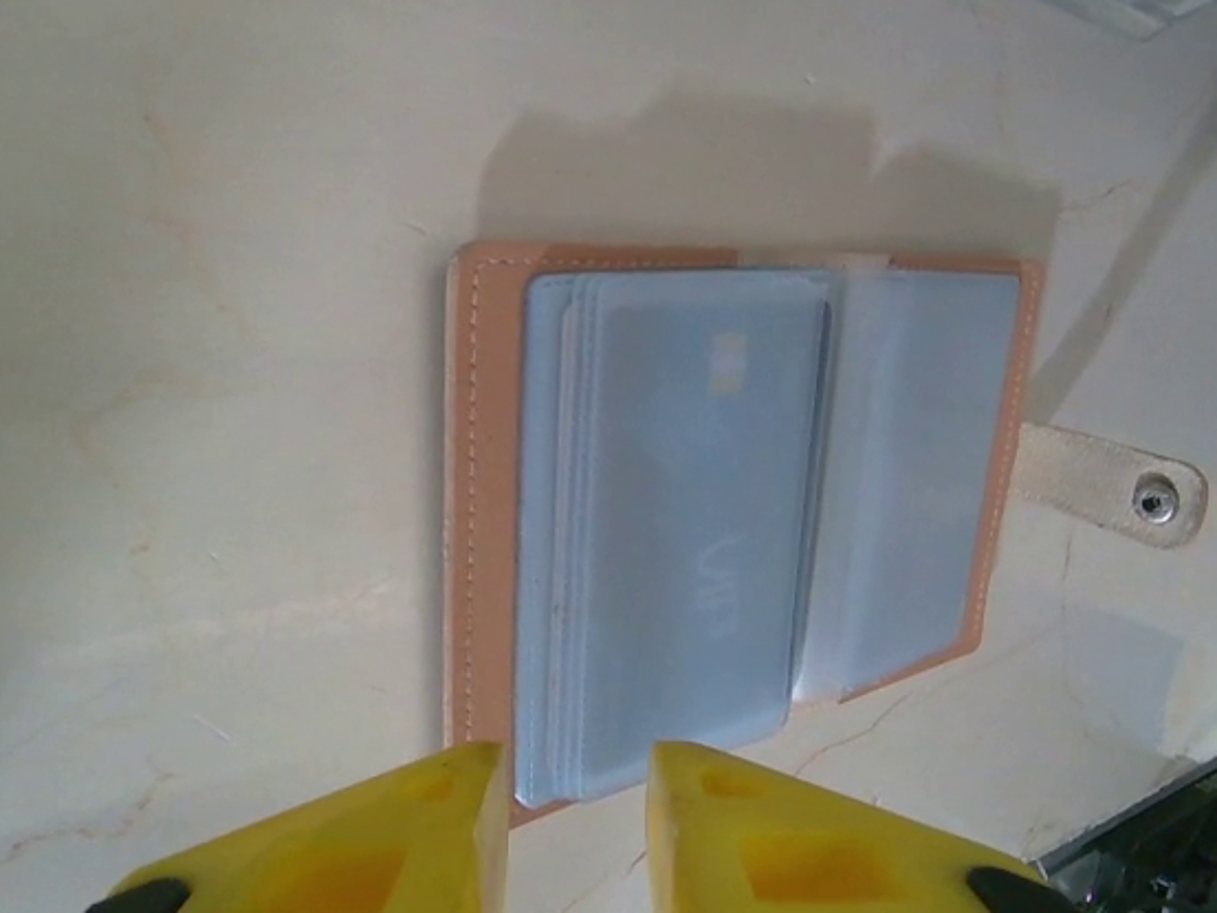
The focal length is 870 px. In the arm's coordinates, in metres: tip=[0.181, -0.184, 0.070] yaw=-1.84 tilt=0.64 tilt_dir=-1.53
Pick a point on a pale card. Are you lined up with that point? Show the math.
Pale card: pixel (705, 533)
Spot straight below the gripper: (374, 610)
Error right in the image ≈ 0.060 m
Error up in the image ≈ 0.003 m
Image right, in the arm's axes = (cos(yaw), sin(yaw)) = (cos(-1.84), sin(-1.84)) = (-0.266, -0.964)
Image up, in the arm's axes = (-sin(yaw), cos(yaw)) = (0.964, -0.266)
Move = error right · image right + error up · image up = 0.060 · (-0.266, -0.964) + 0.003 · (0.964, -0.266) = (-0.013, -0.059) m
New position = tip + move = (0.181, -0.184) + (-0.013, -0.059) = (0.168, -0.243) m
Length of the move = √((-0.013)² + (-0.059)²) = 0.060 m
Lined up (within 0.02 m)? 0.060 ≥ 0.02, so no
